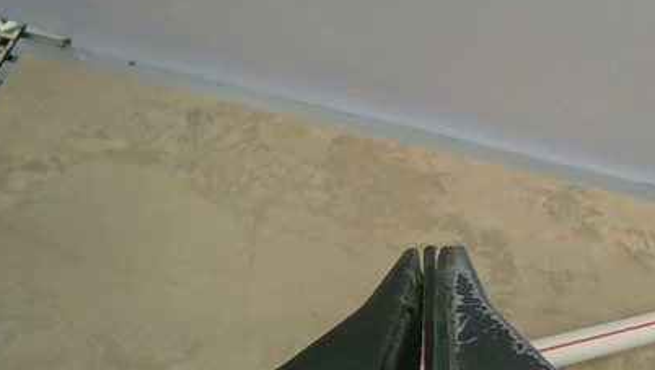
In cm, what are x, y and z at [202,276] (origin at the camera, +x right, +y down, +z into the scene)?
(-8.8, 6.6, 54.9)

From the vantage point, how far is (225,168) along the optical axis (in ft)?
1.981

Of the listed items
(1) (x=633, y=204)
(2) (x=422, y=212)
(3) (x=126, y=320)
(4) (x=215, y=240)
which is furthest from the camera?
(1) (x=633, y=204)

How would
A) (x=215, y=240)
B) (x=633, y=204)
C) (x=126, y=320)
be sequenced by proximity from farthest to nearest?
(x=633, y=204)
(x=215, y=240)
(x=126, y=320)

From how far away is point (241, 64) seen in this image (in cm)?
64.5

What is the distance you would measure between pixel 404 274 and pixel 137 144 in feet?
1.676

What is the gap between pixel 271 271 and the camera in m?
0.559

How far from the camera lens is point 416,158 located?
0.643m

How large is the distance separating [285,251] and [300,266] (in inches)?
0.66

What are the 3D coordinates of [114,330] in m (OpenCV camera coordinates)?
(-0.139, 0.097, 0.517)

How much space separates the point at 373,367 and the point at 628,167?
650mm

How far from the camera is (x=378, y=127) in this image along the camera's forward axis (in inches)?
25.86

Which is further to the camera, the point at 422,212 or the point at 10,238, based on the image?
the point at 422,212

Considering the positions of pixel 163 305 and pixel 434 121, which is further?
pixel 434 121

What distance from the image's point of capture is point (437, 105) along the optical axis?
2.104 feet

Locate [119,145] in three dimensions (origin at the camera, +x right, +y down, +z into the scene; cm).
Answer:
(-16.1, -3.2, 60.1)

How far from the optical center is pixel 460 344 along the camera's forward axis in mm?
91

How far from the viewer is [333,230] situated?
0.587m

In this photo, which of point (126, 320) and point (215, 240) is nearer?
point (126, 320)

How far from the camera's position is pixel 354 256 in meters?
0.577

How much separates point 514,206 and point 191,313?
11.47 inches

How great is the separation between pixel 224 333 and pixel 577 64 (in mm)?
353

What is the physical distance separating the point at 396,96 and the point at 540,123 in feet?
0.450
